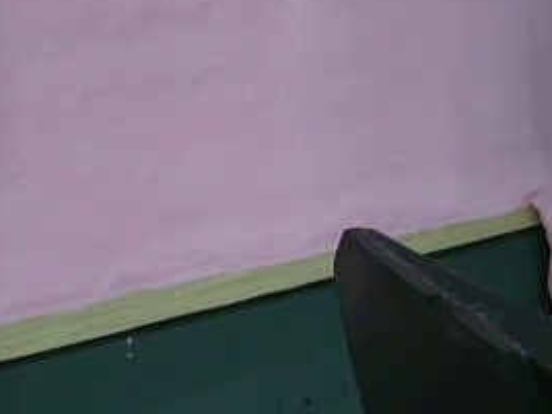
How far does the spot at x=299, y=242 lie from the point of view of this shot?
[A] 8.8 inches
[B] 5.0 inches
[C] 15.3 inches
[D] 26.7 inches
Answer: [C]
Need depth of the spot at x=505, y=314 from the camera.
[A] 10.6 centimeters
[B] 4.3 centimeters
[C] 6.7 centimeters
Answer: [A]
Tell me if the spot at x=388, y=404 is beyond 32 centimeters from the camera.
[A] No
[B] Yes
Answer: [A]
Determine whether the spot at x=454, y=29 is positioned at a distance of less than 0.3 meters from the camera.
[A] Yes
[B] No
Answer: [B]
